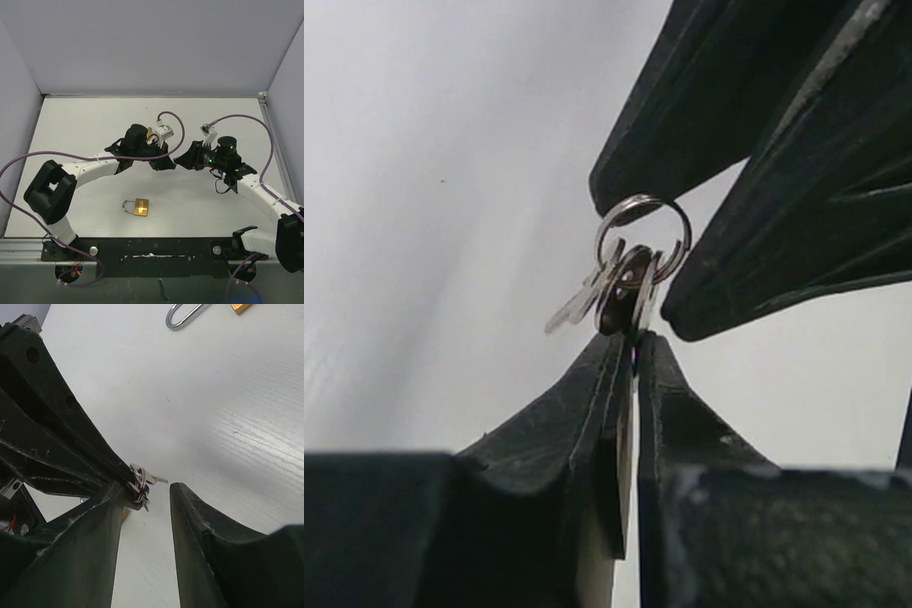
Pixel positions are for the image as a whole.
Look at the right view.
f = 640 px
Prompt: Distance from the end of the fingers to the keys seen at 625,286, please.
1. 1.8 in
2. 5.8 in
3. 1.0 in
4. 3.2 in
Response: 3.

